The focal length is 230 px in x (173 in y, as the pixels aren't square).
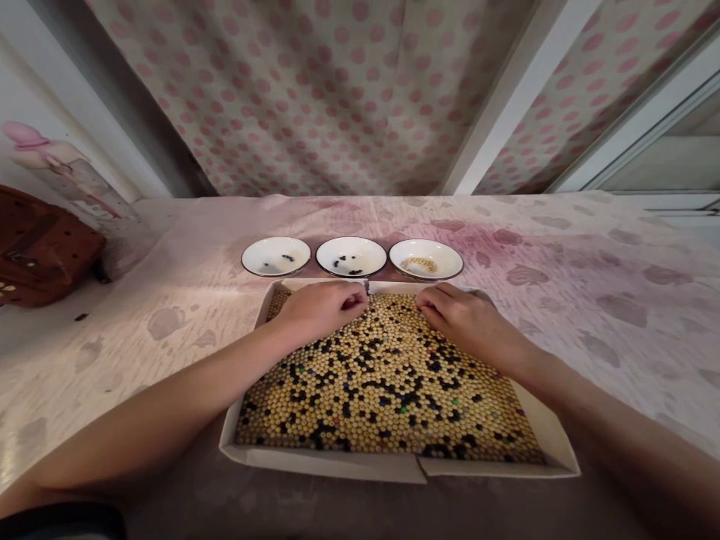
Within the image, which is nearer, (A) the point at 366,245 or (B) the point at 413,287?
(B) the point at 413,287

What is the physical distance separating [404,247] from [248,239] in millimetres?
297

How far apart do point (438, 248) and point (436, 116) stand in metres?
0.419

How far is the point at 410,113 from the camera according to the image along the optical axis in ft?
1.713

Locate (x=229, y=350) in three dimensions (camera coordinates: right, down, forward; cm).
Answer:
(-13.0, 10.7, 21.7)

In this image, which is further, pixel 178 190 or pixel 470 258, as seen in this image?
pixel 178 190

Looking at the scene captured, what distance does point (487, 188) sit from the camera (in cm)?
75.6

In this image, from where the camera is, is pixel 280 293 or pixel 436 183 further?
pixel 436 183

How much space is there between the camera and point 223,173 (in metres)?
0.623

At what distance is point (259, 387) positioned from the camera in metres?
0.252

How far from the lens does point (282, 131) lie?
52.6 centimetres

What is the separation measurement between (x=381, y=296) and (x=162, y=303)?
336 millimetres

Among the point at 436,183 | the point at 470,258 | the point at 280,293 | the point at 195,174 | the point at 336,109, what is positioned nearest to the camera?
the point at 280,293

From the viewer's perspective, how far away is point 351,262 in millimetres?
406

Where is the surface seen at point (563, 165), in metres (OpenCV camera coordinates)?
(0.524, -0.364, 0.702)

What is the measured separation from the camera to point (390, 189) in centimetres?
75.5

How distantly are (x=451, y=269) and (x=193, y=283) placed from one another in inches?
16.42

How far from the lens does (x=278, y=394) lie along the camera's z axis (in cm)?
25.2

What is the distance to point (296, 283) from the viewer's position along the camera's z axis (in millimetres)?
342

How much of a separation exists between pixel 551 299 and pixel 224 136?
0.791m

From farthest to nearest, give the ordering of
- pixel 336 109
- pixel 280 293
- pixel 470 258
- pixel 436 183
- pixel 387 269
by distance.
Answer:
pixel 436 183
pixel 336 109
pixel 470 258
pixel 387 269
pixel 280 293

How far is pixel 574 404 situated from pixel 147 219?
75.5 cm

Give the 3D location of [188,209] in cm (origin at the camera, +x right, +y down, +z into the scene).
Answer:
(-40.6, -19.2, 49.5)
